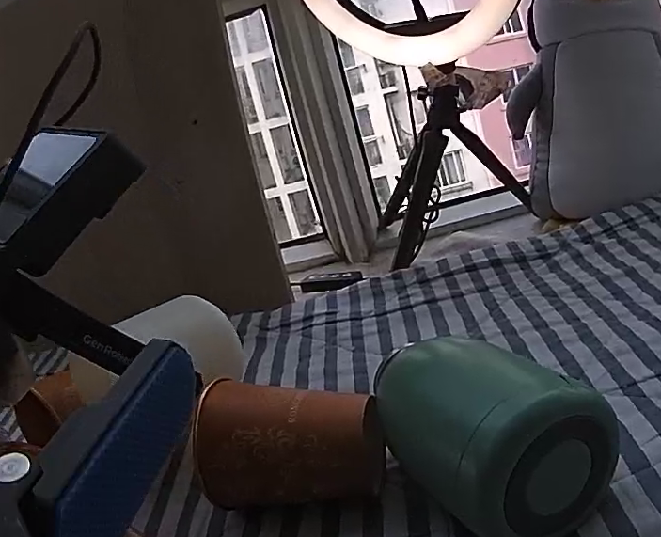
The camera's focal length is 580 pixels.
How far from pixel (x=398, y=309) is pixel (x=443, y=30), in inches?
10
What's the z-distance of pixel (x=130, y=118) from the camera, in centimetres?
58
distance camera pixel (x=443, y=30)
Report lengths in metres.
0.47
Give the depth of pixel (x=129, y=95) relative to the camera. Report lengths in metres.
0.57
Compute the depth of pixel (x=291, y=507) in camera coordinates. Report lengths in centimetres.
29
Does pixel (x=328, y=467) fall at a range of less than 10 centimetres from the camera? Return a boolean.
False
